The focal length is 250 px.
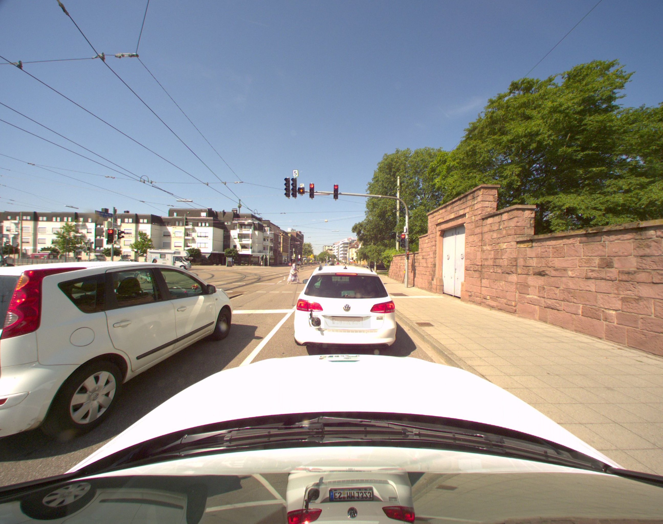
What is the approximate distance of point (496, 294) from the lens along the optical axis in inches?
281

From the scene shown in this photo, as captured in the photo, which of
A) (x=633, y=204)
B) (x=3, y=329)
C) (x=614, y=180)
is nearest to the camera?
(x=3, y=329)

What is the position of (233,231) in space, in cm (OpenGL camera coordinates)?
(-2934, 834, -7116)

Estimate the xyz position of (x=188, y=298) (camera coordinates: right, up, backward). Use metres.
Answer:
(-2.27, -0.58, -3.81)

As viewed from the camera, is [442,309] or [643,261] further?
[442,309]

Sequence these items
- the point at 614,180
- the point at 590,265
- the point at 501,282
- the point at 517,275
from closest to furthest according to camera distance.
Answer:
the point at 590,265 < the point at 517,275 < the point at 501,282 < the point at 614,180

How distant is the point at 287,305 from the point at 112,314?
5.92 meters

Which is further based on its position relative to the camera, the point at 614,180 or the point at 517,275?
the point at 614,180

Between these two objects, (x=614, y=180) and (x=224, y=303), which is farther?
(x=614, y=180)

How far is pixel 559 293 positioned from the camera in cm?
522

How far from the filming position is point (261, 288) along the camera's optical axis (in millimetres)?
13926

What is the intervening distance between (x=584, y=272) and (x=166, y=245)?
78187 mm

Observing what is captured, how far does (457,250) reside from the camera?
10121 millimetres

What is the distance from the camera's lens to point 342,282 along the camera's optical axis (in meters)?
3.84

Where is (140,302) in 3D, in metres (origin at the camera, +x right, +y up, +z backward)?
(-2.49, -0.53, -3.15)

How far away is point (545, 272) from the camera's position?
5.57 m

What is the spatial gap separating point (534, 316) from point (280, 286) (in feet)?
40.2

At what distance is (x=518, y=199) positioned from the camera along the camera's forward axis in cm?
1218

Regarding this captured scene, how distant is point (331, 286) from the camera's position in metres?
3.82

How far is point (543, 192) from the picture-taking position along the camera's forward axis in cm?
1211

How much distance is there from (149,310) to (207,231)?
230ft

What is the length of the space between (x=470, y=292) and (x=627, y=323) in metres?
4.54

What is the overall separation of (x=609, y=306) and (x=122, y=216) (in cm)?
8198
